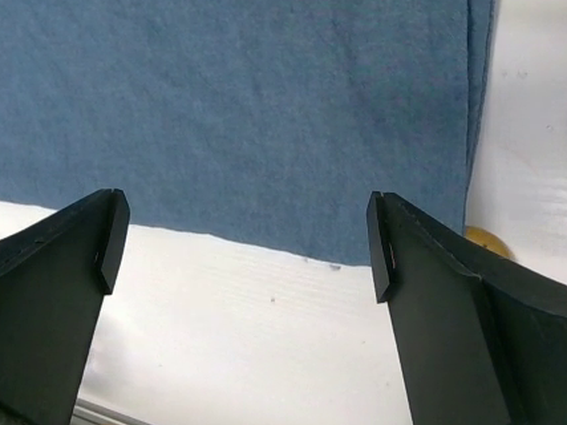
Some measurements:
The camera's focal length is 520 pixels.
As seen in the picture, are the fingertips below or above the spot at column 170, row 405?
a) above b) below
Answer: a
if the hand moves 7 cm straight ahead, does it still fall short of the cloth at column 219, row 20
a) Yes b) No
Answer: a
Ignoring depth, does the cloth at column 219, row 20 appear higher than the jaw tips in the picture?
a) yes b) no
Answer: a
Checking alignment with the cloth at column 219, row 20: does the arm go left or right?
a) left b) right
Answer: a
